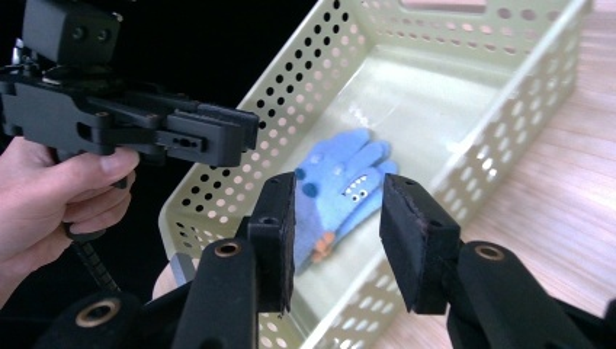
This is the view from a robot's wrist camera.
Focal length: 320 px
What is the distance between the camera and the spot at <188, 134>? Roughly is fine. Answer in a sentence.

From where the picture was taken, the spot at <188, 134> is about 17 centimeters away.

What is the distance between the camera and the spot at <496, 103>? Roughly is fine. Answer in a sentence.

From where the picture was taken, the spot at <496, 103> is about 15 centimeters away.

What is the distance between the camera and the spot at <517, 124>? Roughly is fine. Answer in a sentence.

From where the picture was taken, the spot at <517, 124> is about 18 centimeters away.

